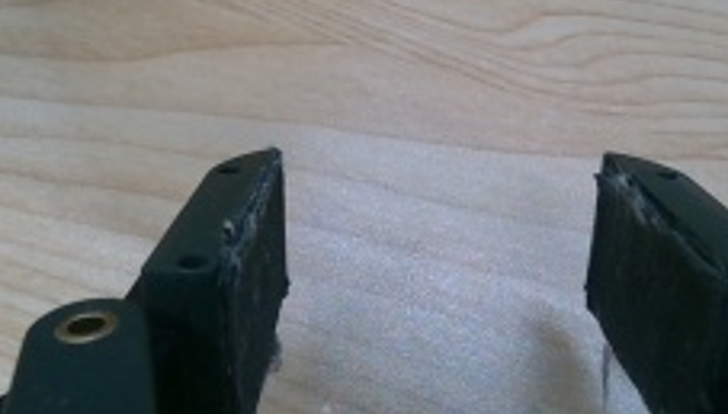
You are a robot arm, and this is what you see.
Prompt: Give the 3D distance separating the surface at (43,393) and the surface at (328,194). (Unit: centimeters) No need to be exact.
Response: 8

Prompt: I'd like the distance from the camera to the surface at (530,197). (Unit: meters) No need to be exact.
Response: 0.13

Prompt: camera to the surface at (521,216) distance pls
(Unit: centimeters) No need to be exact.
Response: 13

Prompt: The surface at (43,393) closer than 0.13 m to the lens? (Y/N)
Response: Y

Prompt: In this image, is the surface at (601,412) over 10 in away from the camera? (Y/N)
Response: N

